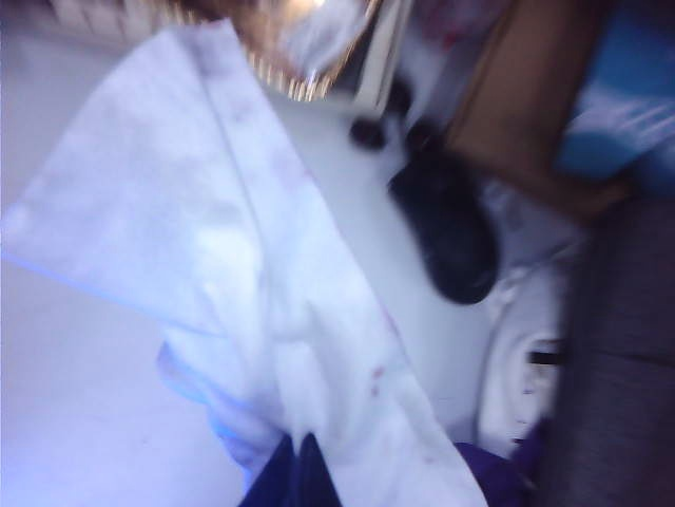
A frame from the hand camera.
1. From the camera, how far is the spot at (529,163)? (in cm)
about 38.6 centimetres
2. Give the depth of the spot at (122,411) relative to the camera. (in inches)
about 14.2 inches
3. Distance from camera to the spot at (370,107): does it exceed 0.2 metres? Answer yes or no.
yes
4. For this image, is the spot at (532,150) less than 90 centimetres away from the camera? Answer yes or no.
yes
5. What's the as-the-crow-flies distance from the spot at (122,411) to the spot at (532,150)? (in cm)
about 37.6 centimetres
